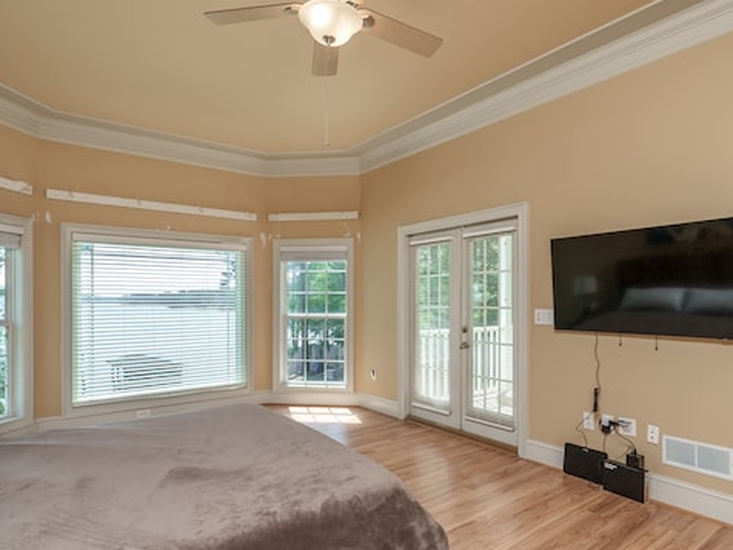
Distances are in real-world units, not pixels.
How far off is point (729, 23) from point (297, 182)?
4.12 metres

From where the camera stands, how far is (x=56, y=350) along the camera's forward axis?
4297mm

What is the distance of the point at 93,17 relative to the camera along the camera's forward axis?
279 cm

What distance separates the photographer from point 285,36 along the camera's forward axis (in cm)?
291

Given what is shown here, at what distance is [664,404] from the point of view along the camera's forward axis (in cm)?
269

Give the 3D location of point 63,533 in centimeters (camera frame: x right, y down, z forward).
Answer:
(-90, 78, 138)

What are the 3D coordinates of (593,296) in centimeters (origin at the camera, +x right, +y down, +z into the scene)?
(155, 15, 300)

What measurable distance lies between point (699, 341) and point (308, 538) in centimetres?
245

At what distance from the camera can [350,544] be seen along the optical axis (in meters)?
1.57

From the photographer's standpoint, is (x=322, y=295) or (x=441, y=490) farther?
(x=322, y=295)

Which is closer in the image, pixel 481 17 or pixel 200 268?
pixel 481 17

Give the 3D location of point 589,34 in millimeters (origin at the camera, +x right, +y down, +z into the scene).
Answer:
(1396, -1498, 2819)

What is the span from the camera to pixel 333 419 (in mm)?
4704

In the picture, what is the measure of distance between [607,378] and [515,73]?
2.27m

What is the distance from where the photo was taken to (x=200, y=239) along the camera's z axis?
5.04 meters

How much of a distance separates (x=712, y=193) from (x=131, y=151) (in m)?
4.95

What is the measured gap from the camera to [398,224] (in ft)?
15.9

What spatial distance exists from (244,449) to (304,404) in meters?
3.23

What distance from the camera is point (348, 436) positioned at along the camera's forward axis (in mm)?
4139

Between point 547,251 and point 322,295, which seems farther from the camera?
point 322,295

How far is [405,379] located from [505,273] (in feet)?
5.41

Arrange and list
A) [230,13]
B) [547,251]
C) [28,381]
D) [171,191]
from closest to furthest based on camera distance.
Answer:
[230,13] < [547,251] < [28,381] < [171,191]

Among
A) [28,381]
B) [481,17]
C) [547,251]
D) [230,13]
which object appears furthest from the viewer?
[28,381]
